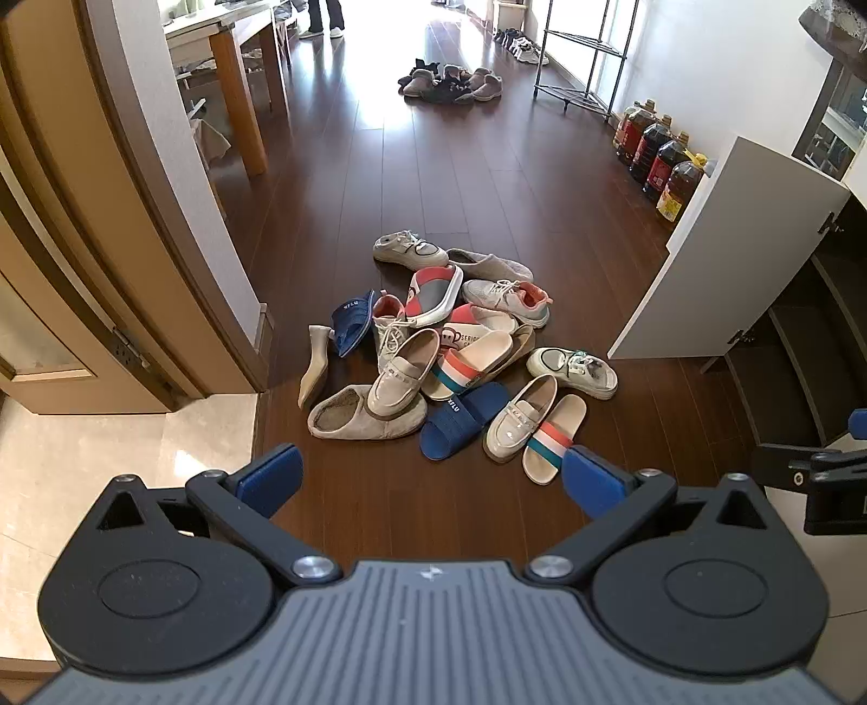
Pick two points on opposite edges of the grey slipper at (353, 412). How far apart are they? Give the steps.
True size ~ 27.0 cm
Edge pixels: (311, 411), (426, 414)
Size in the image = sqrt((426 - 311)**2 + (414 - 411)**2) = 115 px
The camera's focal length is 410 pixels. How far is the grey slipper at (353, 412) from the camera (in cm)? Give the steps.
Depth = focal length * true size / size in the image = 410 * 27.0 / 115 = 96.3 cm
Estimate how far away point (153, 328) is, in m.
0.682
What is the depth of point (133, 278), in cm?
55.8
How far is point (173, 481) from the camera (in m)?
0.808
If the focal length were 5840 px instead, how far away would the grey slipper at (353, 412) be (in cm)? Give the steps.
Depth = focal length * true size / size in the image = 5840 * 27.0 / 115 = 1371.1 cm
